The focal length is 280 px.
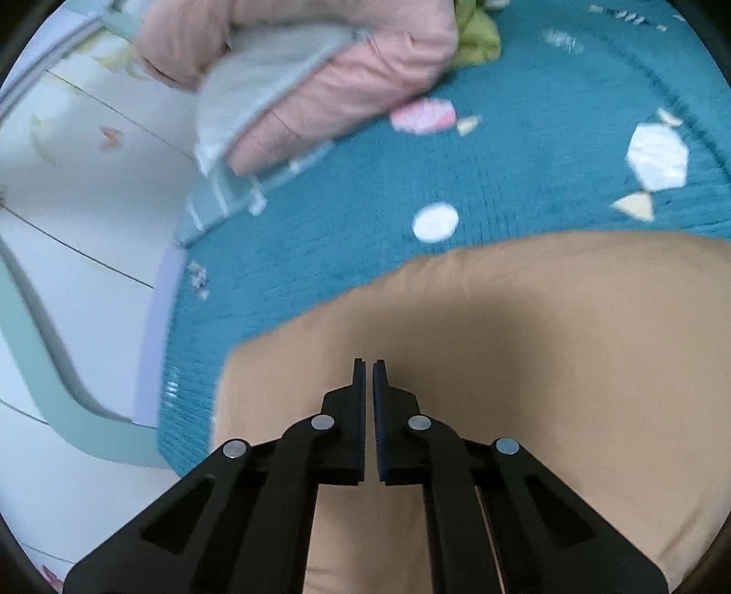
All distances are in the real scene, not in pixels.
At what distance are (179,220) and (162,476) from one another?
653mm

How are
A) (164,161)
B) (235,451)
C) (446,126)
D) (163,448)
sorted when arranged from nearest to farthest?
(235,451) → (446,126) → (163,448) → (164,161)

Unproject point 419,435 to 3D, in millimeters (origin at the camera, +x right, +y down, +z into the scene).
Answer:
(15, 38, 71)

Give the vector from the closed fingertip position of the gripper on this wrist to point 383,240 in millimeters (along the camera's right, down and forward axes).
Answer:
(17, -95, 153)

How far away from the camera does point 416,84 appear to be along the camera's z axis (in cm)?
29.0

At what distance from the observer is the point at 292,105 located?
340 mm

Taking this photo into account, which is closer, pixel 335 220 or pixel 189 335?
pixel 335 220

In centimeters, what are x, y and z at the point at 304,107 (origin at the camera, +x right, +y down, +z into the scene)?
(-9.1, -28.1, 34.0)

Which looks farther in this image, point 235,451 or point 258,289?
point 258,289

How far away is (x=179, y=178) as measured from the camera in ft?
2.074

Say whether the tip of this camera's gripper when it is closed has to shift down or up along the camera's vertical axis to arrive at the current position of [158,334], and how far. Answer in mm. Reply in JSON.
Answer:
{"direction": "down", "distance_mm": 50}

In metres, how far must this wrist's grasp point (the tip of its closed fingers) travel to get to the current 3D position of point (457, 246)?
0.152

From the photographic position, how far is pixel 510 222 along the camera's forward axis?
8.17 inches

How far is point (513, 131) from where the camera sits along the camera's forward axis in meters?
0.228

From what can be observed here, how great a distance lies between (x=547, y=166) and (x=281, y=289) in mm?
335

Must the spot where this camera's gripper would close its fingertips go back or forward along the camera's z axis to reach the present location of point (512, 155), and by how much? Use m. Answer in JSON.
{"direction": "forward", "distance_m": 0.094}

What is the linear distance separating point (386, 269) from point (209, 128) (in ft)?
1.334

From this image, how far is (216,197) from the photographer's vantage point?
540 millimetres

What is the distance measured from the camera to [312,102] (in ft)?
1.092

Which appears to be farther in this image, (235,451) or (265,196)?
(265,196)

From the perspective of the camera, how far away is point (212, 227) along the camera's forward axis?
588 mm

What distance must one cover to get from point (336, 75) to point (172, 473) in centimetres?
82.7

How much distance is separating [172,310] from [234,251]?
0.885 ft

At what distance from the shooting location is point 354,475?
0.062 meters

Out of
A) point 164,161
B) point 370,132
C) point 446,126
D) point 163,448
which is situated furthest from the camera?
point 164,161

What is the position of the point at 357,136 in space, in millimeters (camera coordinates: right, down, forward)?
(-13, -248, 383)

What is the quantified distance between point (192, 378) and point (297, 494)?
49.6 centimetres
